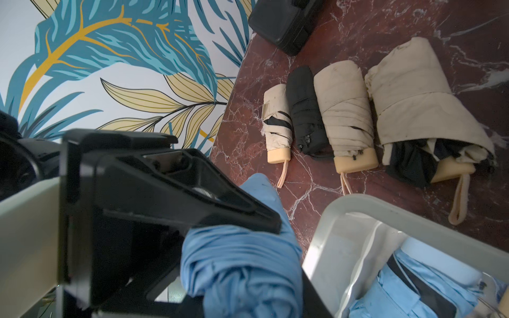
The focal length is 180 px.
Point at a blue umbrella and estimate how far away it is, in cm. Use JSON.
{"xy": [241, 264], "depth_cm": 6.3}
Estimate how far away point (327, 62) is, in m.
0.353
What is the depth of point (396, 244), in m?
0.216
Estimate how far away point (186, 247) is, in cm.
7.3
